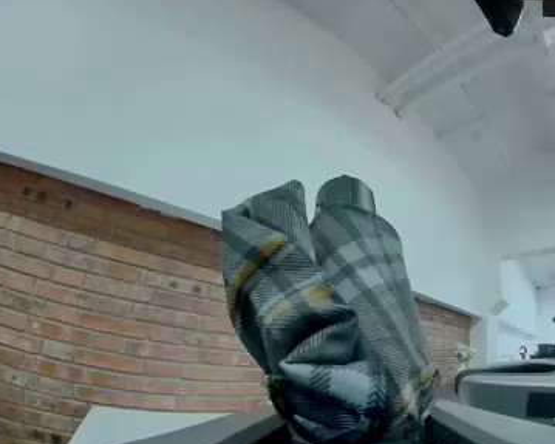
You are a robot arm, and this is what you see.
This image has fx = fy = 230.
I'd like the distance from the camera to the spot at pixel (441, 330). I'd say 1.50 m.
How far does the spot at pixel (432, 273) lie from the point of view of this shot? The camera is 1.40 m from the spot at pixel (432, 273).
Depth estimate for the spot at pixel (552, 300), please. That's 2.71 m.
Which is at a greater distance from the camera, the spot at pixel (240, 282) or the spot at pixel (515, 282)? The spot at pixel (515, 282) is the farther one.
How do the spot at pixel (269, 293) and the spot at pixel (439, 235) compare, which is closer to the camera? The spot at pixel (269, 293), I think.
